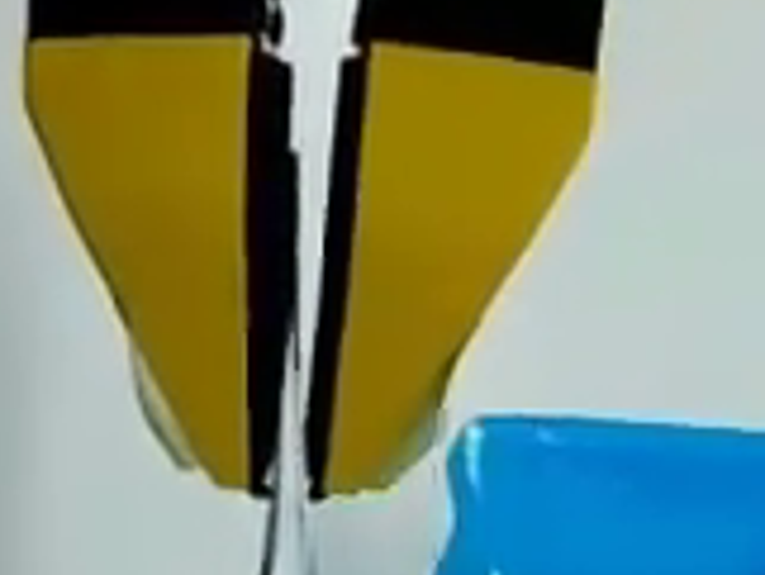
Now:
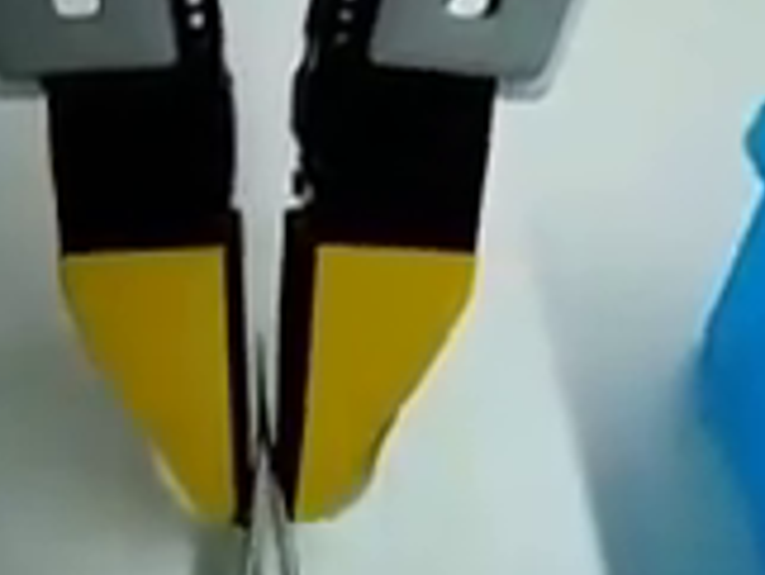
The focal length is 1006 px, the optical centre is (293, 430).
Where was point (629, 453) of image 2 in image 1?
out of view
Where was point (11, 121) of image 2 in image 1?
out of view
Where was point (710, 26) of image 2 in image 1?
hidden
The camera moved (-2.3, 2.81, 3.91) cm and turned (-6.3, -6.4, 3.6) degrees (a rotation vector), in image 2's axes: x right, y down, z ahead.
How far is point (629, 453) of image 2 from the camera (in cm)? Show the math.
Match in image 1: out of view, so can't triangulate
Estimated depth: about 16.7 cm
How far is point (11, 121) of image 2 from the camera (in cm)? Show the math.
Match in image 1: out of view, so can't triangulate
Estimated depth: about 21.7 cm
